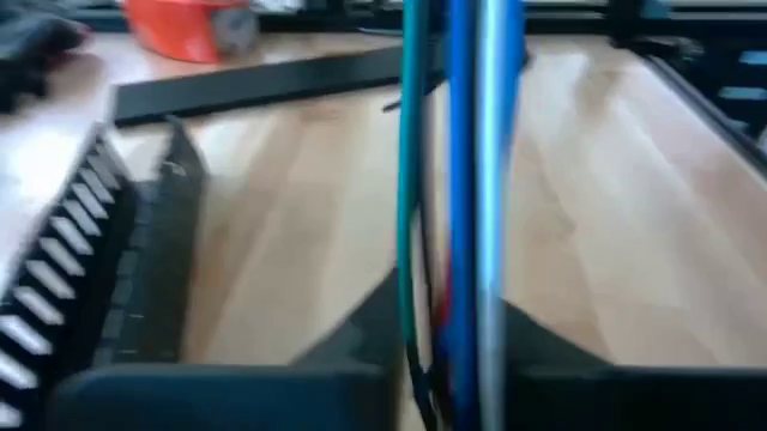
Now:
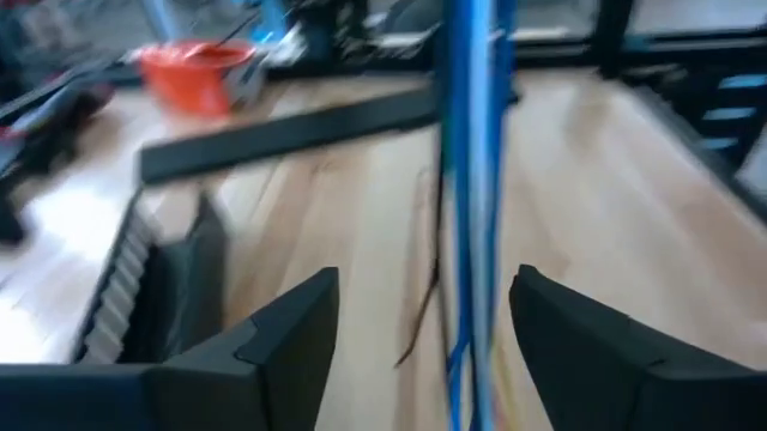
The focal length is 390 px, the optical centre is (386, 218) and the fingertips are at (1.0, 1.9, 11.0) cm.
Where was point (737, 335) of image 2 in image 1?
[749, 308]
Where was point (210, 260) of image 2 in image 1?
[179, 202]
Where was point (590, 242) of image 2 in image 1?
[598, 208]
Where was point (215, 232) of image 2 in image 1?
[187, 173]
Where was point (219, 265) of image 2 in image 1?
[192, 207]
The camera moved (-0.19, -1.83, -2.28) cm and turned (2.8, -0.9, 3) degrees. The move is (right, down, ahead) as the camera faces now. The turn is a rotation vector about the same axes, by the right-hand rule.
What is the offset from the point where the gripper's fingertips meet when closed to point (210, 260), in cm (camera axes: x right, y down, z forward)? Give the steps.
In image 1: (179, 202)
Lens distortion: small
Corrected for the turn = (179, 202) rotated by (-2.8, 0.9, -3) degrees = (187, 232)
Disparity in y = 232 - 260 = -28 px
Pixels from centre = 232 - 218 = 14 px
Depth = (focal length * move down - pixels from centre * move ahead) / disparity = (390 * (-1.83) - 14 * (-2.28)) / (-28) = (-713.7 - (-31.92)) / (-28) = -681.78 / (-28) = 24.3 cm
Right of the camera = (x - centre x) * depth / focal length = (210 - 386) * 24.3 / 390 = -11.0 cm
Down from the camera = (y - centre y) * depth / focal length = (260 - 218) * 24.3 / 390 = 2.6 cm
From the fingertips = (right, down, depth) - fingertips = (-11.0, 2.6, 24.3) - (1.0, 1.9, 11.0) = (-12.0, 0.7, 13.3) cm
Between the fingers? no
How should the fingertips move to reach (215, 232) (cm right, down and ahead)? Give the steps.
In image 1: (187, 173)
Lens distortion: small
Corrected for the turn = (187, 173) rotated by (-2.8, 0.9, -3) degrees = (194, 203)
Disparity in y = 203 - 232 = -29 px
Pixels from centre = 203 - 218 = -15 px
Depth = (focal length * move down - pixels from centre * move ahead) / disparity = (390 * (-1.83) - (-15) * (-2.28)) / (-29) = (-713.7 - 34.2) / (-29) = -747.9 / (-29) = 25.8 cm
Right of the camera = (x - centre x) * depth / focal length = (215 - 386) * 25.8 / 390 = -11.3 cm
Down from the camera = (y - centre y) * depth / focal length = (232 - 218) * 25.8 / 390 = 0.9 cm
From the fingertips = (right, down, depth) - fingertips = (-11.3, 0.9, 25.8) - (1.0, 1.9, 11.0) = (-12.3, -1.0, 14.8) cm
Between the fingers? no
